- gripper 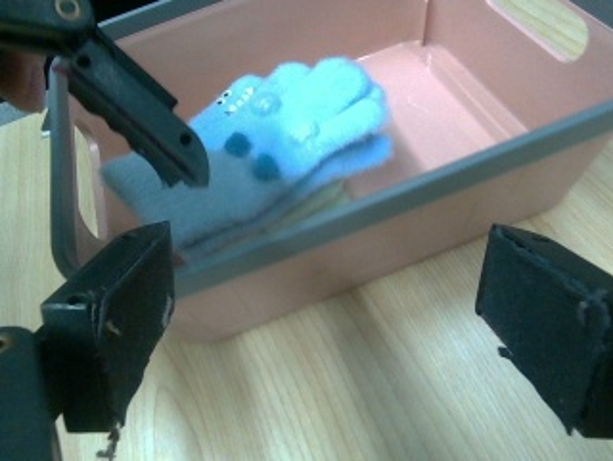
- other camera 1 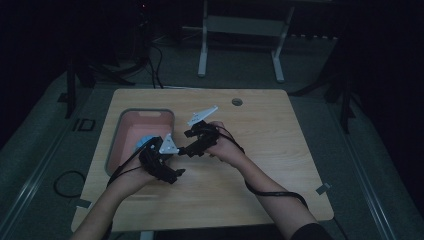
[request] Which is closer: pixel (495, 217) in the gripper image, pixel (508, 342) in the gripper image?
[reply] pixel (508, 342) in the gripper image
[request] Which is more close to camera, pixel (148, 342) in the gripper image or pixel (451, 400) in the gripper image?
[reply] pixel (148, 342) in the gripper image
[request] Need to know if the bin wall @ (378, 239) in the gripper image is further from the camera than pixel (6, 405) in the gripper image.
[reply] yes
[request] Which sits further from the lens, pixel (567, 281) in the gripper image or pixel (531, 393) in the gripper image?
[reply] pixel (531, 393) in the gripper image
